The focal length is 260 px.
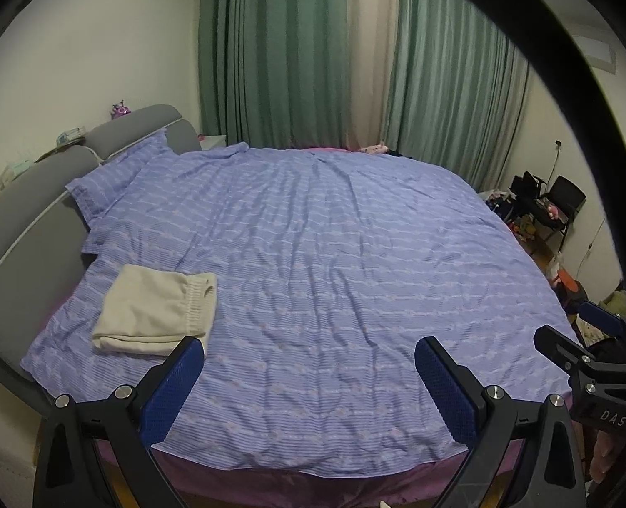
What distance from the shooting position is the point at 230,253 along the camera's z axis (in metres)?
0.720

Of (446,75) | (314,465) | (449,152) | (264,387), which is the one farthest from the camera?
(449,152)

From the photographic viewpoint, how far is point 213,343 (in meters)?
0.511

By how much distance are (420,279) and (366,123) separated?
1919 millimetres

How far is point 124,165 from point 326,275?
0.965m

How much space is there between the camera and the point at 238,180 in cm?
111.1

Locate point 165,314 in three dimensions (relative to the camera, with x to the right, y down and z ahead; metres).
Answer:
(-0.342, 0.138, 0.509)

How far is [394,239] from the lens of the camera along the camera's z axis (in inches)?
32.62

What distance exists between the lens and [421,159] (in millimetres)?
2259

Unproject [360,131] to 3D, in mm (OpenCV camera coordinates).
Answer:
(445, -1139, 2157)

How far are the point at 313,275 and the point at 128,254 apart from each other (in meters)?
0.556

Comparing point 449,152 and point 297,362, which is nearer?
point 297,362

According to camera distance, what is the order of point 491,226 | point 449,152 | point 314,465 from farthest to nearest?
point 449,152 > point 491,226 > point 314,465

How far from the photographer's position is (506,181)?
2.269 meters

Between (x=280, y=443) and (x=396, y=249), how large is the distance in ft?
2.100

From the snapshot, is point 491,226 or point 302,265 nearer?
point 302,265

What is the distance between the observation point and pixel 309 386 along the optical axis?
455 millimetres

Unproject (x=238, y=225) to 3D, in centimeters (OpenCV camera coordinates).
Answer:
(-24.7, -9.6, 82.8)

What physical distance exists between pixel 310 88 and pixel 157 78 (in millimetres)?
1305

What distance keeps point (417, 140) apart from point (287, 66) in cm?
139.2

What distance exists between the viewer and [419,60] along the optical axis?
1646mm

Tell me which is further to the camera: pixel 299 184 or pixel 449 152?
pixel 449 152

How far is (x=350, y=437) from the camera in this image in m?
0.377
